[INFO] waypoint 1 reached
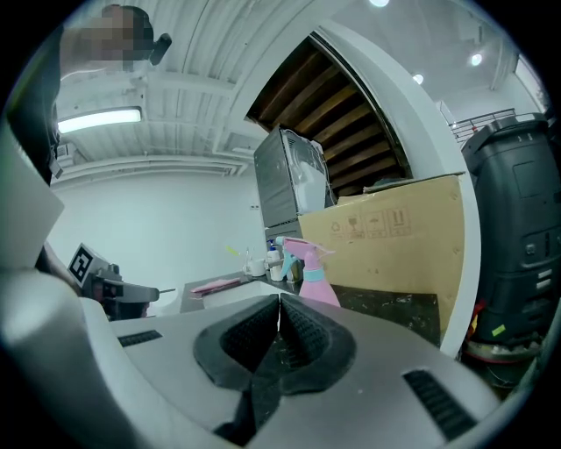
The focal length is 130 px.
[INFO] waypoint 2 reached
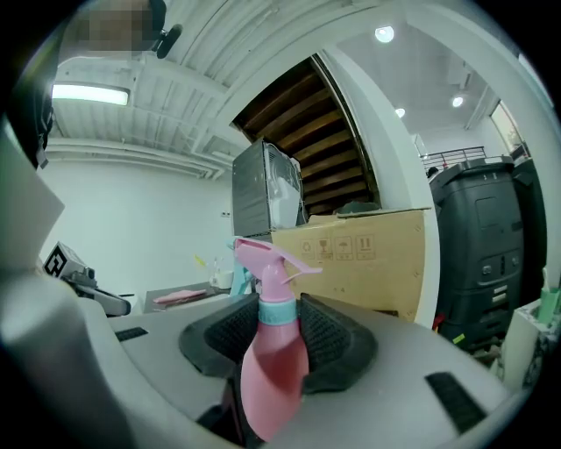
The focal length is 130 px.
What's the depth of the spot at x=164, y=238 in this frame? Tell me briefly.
About 1.76 m.
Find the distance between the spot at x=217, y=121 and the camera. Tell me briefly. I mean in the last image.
Close to 1.36 m.
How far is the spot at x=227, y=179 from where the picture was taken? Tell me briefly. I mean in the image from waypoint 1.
2.60 m.
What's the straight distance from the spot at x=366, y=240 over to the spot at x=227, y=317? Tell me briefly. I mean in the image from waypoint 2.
My estimate is 0.37 m.
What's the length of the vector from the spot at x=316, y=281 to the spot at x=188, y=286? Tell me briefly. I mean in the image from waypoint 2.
I'd say 0.75 m.
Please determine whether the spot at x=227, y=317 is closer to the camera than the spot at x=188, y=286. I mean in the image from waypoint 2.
Yes
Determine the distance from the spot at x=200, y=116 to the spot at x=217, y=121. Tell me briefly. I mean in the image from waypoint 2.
Around 0.35 m.
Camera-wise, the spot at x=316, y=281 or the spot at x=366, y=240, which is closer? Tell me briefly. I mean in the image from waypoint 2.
The spot at x=366, y=240 sits closer.
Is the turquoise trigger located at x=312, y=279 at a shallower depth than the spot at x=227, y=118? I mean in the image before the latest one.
Yes
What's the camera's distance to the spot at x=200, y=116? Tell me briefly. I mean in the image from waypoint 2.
Estimated at 1.37 m.
